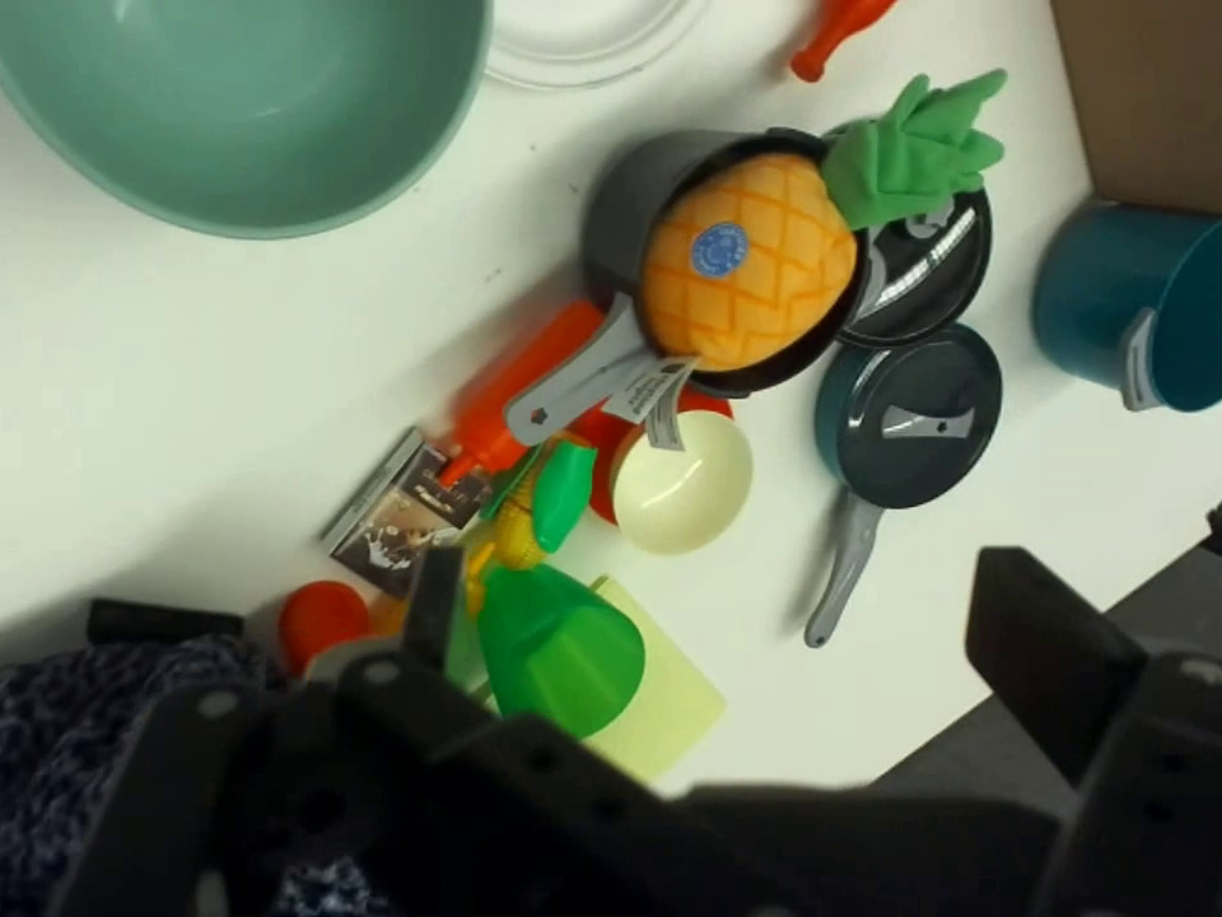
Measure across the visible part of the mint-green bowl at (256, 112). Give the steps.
Physical size ≈ 14.1 cm
Edges: (26, 119), (461, 119)
Apparent size = 461 - 26 = 435 px
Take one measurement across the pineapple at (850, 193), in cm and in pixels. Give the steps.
Physical size ≈ 15.6 cm
Edges: (649, 328), (980, 107)
Apparent size = √((980 - 649)² + (328 - 107)²) = 398 px
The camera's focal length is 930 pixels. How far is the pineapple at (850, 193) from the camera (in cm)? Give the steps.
Distance = focal length · physical size / apparent size = 930 · 15.6 / 398 = 36.5 cm
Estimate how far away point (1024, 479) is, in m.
0.622
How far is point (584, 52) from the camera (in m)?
0.420
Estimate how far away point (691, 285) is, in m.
0.380
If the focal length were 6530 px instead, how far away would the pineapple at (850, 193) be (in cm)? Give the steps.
Distance = focal length · physical size / apparent size = 6530 · 15.6 / 398 = 255.9 cm
